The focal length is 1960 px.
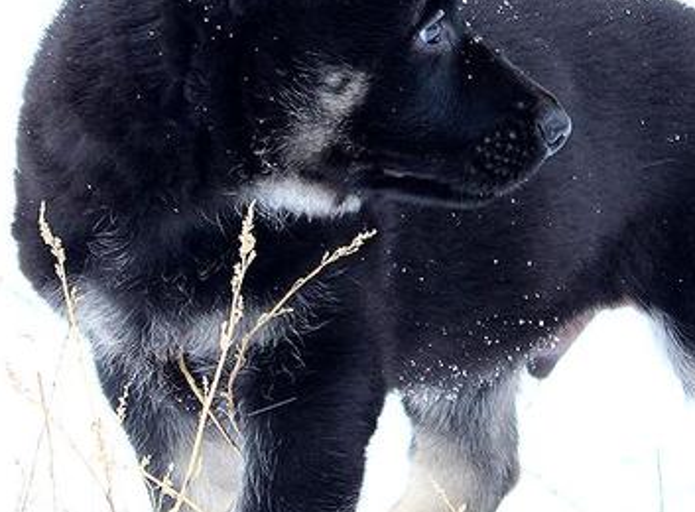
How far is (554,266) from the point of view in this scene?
3552mm

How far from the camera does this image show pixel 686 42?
372 centimetres

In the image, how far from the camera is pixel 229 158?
3.04 metres

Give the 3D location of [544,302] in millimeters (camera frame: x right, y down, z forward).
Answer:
(360, 85, 3576)

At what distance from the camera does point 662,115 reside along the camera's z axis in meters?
3.65

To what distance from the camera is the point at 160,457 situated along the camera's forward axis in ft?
11.1

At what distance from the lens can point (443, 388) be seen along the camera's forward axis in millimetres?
3604

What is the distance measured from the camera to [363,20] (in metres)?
3.07

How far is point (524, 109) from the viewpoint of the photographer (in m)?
3.14

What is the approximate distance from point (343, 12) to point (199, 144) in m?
0.30

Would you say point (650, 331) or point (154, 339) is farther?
point (650, 331)

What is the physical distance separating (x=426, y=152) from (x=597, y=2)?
0.75 m

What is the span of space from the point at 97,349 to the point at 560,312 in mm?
885

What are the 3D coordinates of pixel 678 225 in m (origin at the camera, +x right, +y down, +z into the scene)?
(0.63, -0.06, 3.70)

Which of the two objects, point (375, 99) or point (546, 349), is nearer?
point (375, 99)

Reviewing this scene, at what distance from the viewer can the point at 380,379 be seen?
3.20 metres

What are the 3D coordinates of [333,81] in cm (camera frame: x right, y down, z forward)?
(-2, -27, 306)

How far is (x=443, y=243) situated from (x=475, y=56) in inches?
15.7

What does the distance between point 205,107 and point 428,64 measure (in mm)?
372

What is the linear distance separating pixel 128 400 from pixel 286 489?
1.44 feet

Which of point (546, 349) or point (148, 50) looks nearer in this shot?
point (148, 50)
